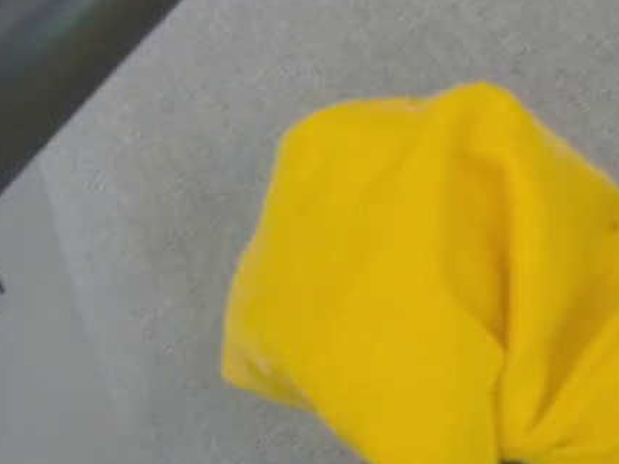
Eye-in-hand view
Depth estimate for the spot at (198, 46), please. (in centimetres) 29.8 centimeters
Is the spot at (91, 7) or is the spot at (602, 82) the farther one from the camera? the spot at (602, 82)
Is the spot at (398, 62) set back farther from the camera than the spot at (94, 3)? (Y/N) Y
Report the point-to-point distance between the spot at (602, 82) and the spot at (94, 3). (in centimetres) 13.7 centimeters
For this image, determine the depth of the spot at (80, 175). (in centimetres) 30.7 centimeters
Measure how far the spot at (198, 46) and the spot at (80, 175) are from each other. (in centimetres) 6.9 centimeters
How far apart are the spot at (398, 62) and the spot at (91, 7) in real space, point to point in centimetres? 12.7 centimeters
